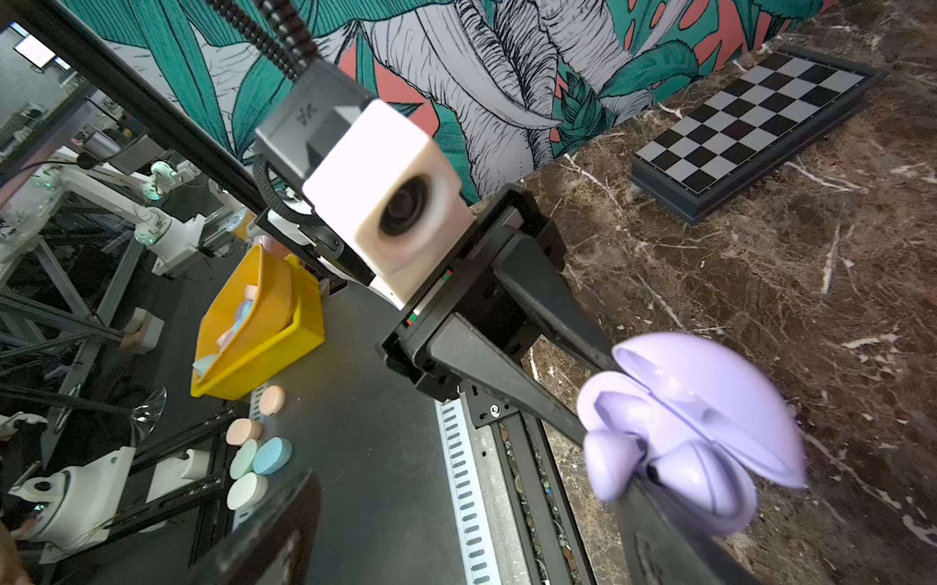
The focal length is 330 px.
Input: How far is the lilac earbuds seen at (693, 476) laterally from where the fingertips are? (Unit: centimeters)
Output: right by 5.7 centimeters
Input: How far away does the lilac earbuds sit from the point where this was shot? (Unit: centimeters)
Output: 8.1 centimeters
